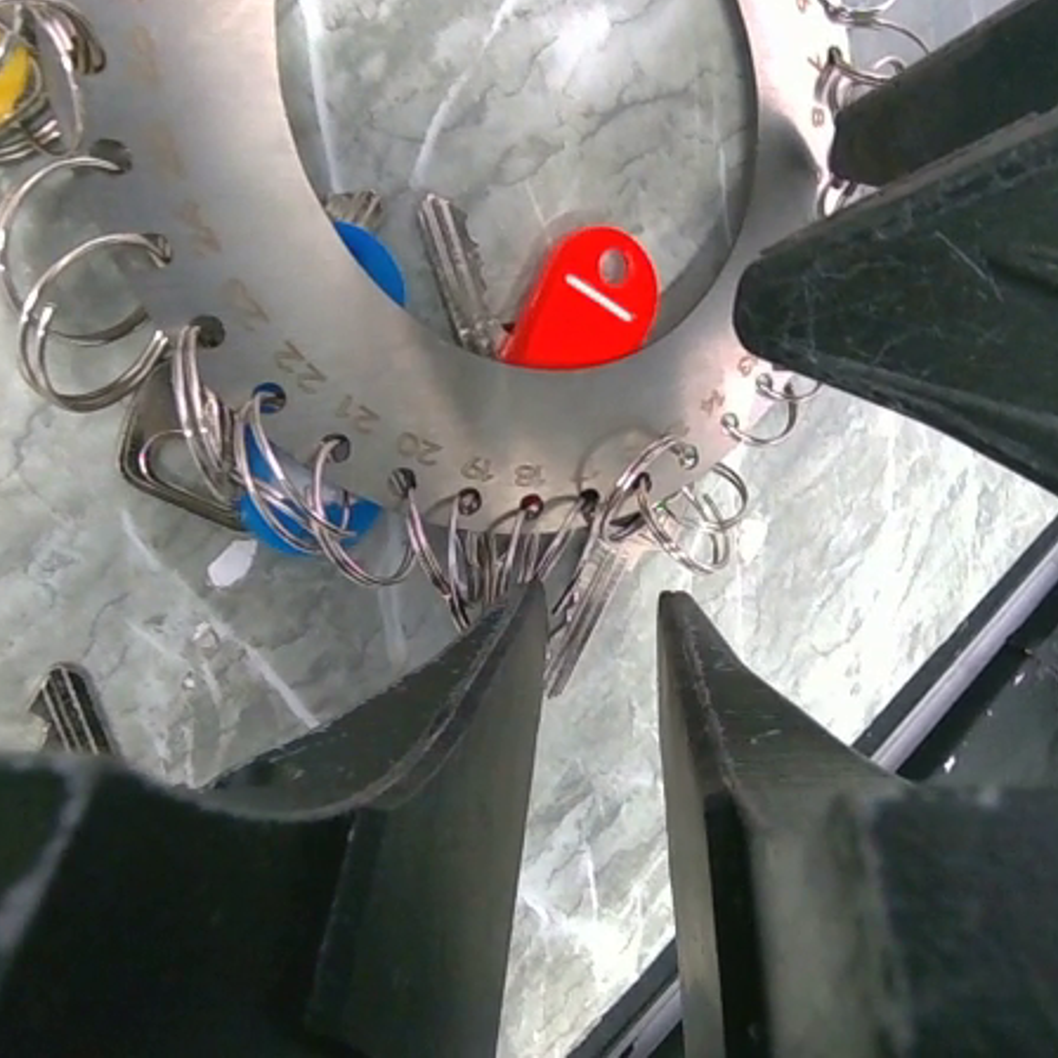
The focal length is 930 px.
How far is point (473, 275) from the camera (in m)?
0.15
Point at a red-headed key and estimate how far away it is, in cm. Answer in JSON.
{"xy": [593, 308], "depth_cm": 15.6}
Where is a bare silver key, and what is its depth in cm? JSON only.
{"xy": [440, 220], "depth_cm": 14.4}
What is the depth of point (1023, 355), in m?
0.11
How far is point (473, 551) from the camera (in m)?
0.15
